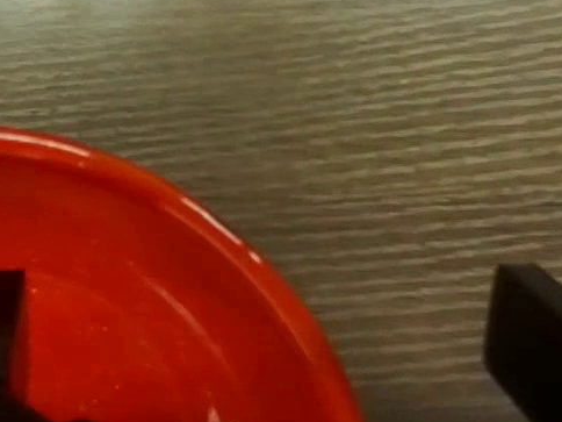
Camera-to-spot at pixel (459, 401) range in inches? 9.0 in.
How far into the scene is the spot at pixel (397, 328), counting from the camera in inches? 8.8 in.
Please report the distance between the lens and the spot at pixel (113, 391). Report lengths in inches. 8.3 in.
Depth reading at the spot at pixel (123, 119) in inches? 8.5 in.
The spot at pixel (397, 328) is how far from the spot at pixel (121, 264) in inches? 2.8 in.
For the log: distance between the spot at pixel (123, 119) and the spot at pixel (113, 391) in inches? 2.7 in.
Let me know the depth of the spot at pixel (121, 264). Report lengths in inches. 7.9 in.
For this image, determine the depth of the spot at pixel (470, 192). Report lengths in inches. 8.9 in.
